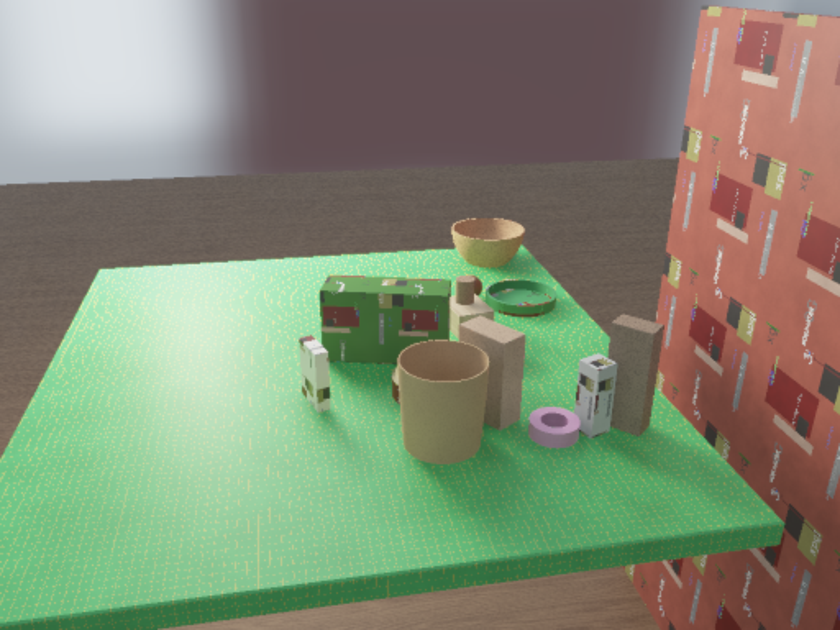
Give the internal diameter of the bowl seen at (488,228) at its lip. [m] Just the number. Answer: 0.126
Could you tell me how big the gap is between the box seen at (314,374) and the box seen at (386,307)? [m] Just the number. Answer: 0.080
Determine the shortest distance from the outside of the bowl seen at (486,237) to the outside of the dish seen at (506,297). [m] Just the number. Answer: 0.085
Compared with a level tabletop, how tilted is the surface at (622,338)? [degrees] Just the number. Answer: 90
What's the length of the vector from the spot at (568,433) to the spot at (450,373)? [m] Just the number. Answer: 0.149
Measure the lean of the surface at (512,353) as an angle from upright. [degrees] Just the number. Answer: 0
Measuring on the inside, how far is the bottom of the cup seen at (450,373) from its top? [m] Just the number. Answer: 0.097
